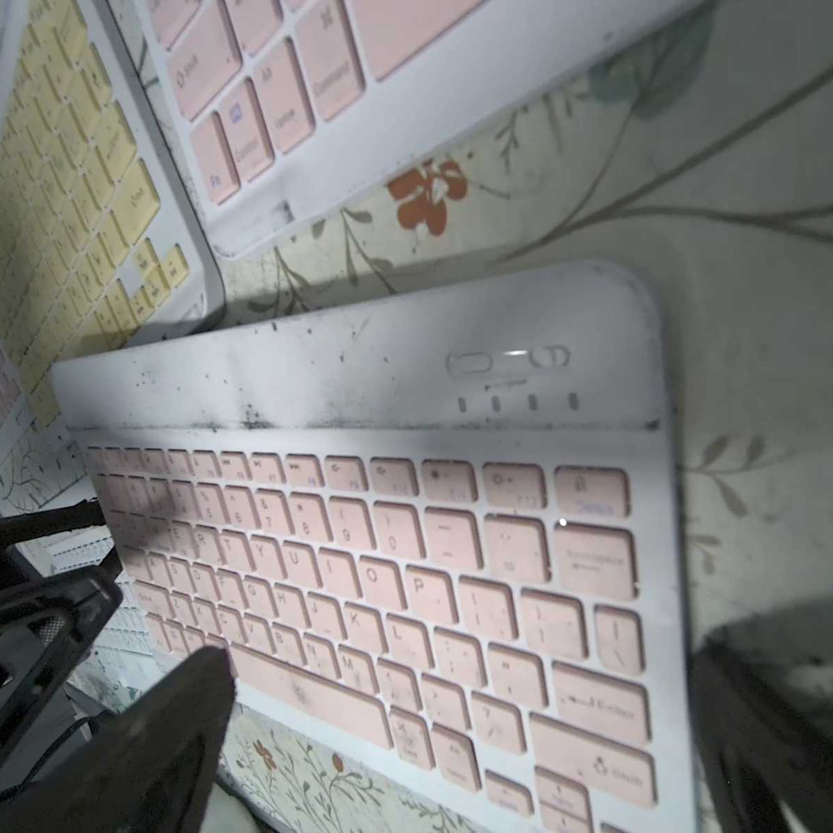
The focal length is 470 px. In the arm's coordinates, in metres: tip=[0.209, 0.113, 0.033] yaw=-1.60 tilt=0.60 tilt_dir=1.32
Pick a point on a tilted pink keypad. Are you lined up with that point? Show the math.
Tilted pink keypad: at (393, 578)
Going straight down, the gripper lands at: (501, 629)
Error right in the image ~ -0.030 m
Error up in the image ~ 0.001 m
Image right, in the arm's axes = (cos(yaw), sin(yaw)) = (cos(-1.60), sin(-1.60)) = (-0.029, -1.000)
Image up, in the arm's axes = (-sin(yaw), cos(yaw)) = (1.000, -0.029)
Move = error right * image right + error up * image up = -0.030 * (-0.029, -1.000) + 0.001 * (1.000, -0.029) = (0.002, 0.030) m
Target = tip + move = (0.209, 0.113) + (0.002, 0.030) = (0.211, 0.143) m
Distance to move = sqrt(0.002**2 + 0.030**2) = 0.030 m
Lined up (within 0.02 m)? 0.030 >= 0.02, so no
